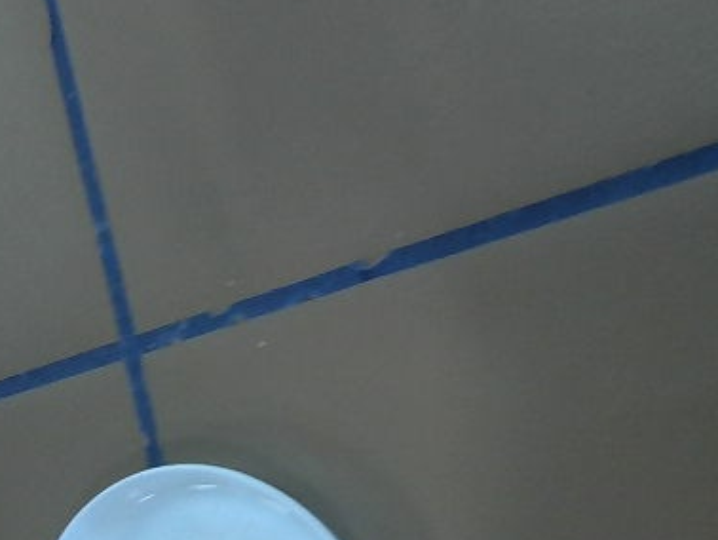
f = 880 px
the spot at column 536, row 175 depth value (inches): 14.1
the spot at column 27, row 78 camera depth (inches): 17.7
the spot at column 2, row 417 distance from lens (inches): 17.9
